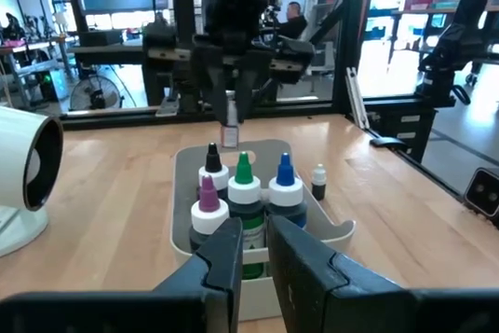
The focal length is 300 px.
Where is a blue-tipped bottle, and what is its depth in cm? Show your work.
Position in the image: (287, 205)
Opposite edges: (269, 189), (303, 191)
Apparent size = sqrt((303 - 269)^2 + (191 - 189)^2) = 34 px
Actual size: about 2.6 cm
Depth = focal length * actual size / apparent size = 300 * 2.6 / 34 = 22.9 cm
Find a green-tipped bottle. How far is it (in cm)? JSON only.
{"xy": [247, 209], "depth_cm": 24.0}
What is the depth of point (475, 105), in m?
3.607
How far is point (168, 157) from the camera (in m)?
0.552
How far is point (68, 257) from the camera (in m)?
0.327
